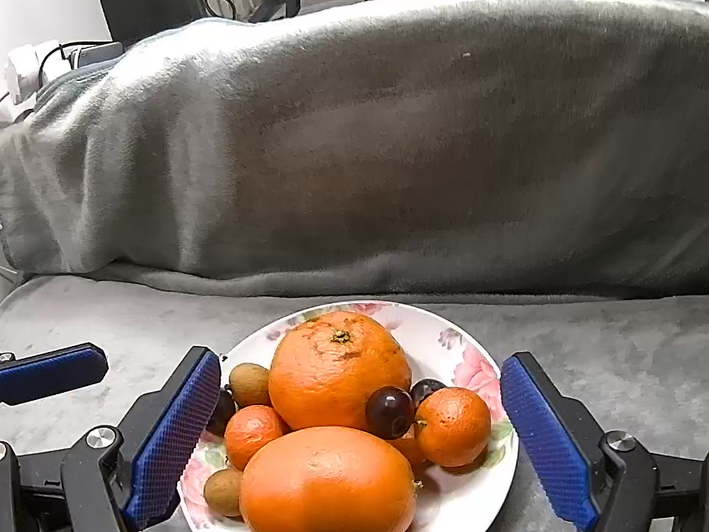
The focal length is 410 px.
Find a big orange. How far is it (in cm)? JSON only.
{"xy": [330, 361], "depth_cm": 19.0}
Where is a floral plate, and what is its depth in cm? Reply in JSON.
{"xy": [456, 506], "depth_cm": 15.5}
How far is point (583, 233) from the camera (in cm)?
23.1
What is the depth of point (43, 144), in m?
0.290
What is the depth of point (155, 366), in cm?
28.7
